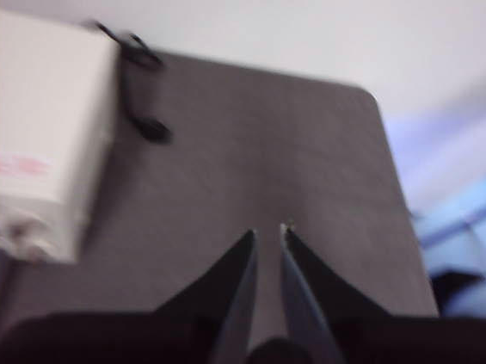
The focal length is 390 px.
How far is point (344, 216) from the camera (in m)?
0.66
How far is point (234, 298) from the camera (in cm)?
8.5
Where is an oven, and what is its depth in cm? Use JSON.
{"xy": [44, 131], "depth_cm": 33.5}
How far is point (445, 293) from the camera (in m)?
1.03
